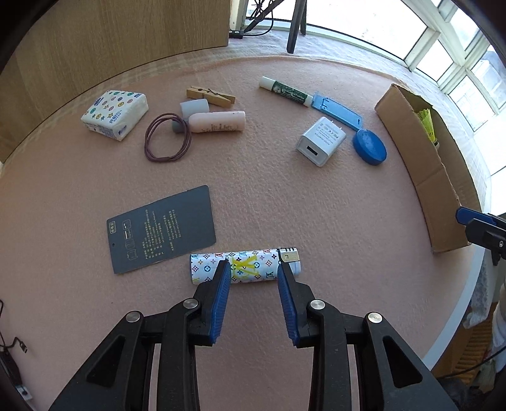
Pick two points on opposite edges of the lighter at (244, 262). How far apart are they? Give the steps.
True size ≈ 2.4 cm
Edge pixels: (244, 251), (246, 282)
Size in the image = sqrt((246 - 244)^2 + (282 - 251)^2) = 31 px
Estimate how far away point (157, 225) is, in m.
0.15
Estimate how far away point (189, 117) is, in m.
0.17
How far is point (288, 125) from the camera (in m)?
0.21
